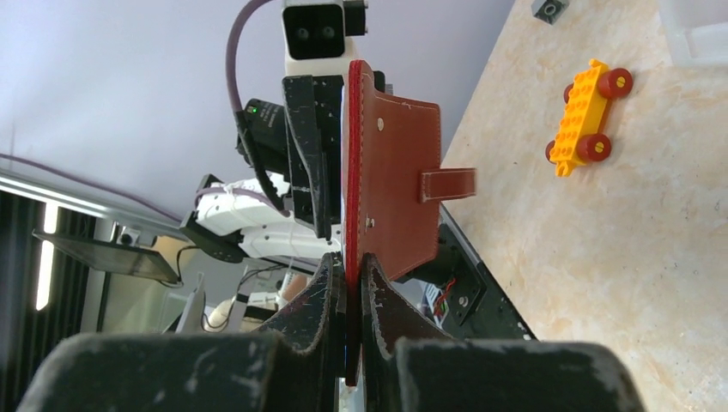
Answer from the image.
[request] Measure the straight-line distance from the surface at x=464, y=188 to the surface at x=645, y=43.
[reply] 30.6 cm
[request] Estimate the depth separation of the surface at x=512, y=83 relative to the surface at x=391, y=313.
[reply] 49.1 cm
[request] Depth to the surface at x=594, y=92, please.
[reply] 35.5 cm
[request] So how far away from us is the surface at x=464, y=188 in this picture?
[reply] 18.8 cm
[request] Relative to the camera, is the surface at x=285, y=101 nearer than the surface at x=645, y=43? (Y/N)
[reply] Y
[request] At what distance from the camera does the surface at x=579, y=67 appear?
[reply] 43.0 cm
[request] How long would a straight line from the surface at x=512, y=83 to the surface at x=391, y=313 be?
[reply] 58.3 cm
